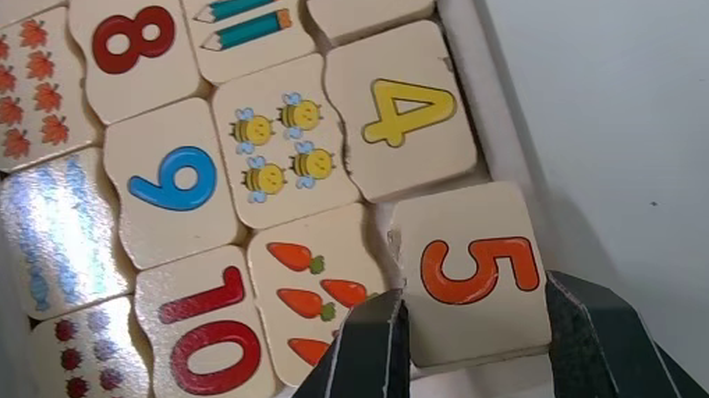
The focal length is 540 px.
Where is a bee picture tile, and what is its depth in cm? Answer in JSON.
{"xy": [276, 118], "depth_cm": 12.2}
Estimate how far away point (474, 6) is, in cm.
12.1
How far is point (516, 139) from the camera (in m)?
0.119
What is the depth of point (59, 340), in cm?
12.6
